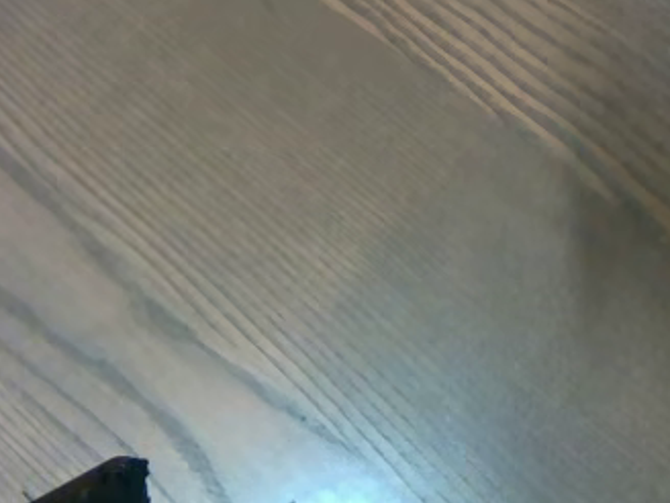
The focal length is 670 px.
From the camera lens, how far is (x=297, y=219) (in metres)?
0.37

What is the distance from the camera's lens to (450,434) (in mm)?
327

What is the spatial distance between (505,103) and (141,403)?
0.829 feet

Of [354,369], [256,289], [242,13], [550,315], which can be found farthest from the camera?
[242,13]

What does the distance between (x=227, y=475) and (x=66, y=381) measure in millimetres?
105

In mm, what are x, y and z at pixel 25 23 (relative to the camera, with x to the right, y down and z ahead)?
(-184, -139, 441)

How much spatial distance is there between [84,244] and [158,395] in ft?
0.32

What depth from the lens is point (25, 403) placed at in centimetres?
39.3

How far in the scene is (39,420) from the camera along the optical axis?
388 mm

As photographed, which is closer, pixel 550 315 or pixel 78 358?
pixel 550 315

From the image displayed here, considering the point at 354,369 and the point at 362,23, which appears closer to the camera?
the point at 354,369

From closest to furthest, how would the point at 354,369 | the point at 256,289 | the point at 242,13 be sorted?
1. the point at 354,369
2. the point at 256,289
3. the point at 242,13

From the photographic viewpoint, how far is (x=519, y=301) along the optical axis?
330mm

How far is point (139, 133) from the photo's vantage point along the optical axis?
0.41 metres

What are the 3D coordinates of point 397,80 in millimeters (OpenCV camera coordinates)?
(36, -95, 371)

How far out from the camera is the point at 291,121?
382 millimetres

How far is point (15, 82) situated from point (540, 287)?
0.33 metres

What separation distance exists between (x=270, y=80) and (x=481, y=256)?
15.8 cm

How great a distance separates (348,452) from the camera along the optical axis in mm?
339

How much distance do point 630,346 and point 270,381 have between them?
0.19m

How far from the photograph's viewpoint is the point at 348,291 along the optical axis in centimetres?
35.5

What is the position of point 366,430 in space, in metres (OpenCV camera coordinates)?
(0.017, 0.091, 0.339)
